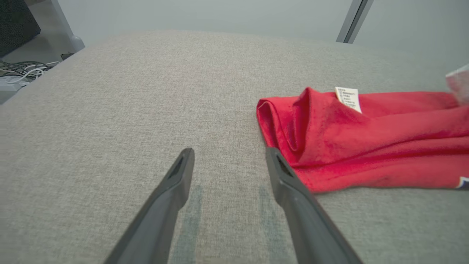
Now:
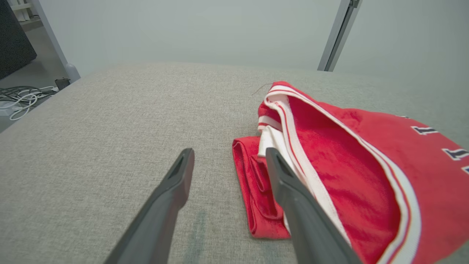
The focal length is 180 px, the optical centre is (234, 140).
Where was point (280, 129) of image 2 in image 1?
moved
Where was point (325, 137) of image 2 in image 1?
moved
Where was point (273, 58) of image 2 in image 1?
[288, 31]
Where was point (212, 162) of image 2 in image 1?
[235, 124]
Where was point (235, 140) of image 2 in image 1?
[260, 101]
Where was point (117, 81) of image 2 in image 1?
[128, 46]
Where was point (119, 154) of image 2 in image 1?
[137, 114]
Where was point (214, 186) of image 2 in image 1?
[238, 147]
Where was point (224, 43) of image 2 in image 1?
[237, 14]
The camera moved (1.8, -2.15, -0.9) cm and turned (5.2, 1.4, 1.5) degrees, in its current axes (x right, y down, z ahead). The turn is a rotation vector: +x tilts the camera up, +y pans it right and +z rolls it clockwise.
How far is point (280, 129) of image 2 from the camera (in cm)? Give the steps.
In image 1: it moved, so can't triangulate
Depth by eye: about 15.7 cm
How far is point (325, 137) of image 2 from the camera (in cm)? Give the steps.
In image 1: it moved, so can't triangulate
Depth by eye: about 15.8 cm
